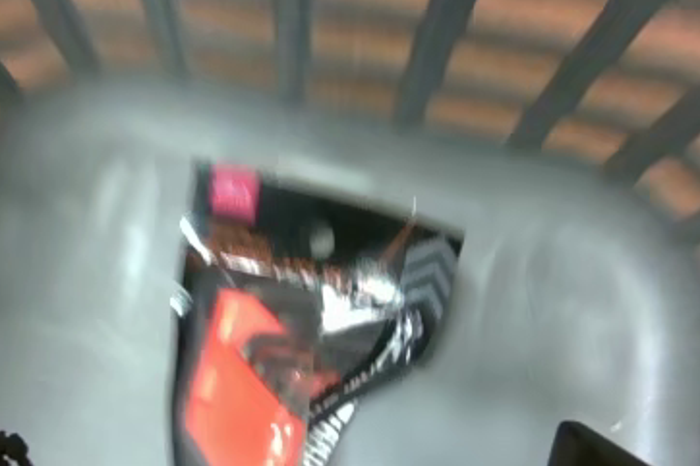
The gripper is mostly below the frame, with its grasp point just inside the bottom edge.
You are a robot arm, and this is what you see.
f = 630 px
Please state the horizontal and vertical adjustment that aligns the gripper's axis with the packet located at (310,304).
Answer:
right 0.9 centimeters and down 2.2 centimeters
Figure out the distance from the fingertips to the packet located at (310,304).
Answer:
8.2 centimeters
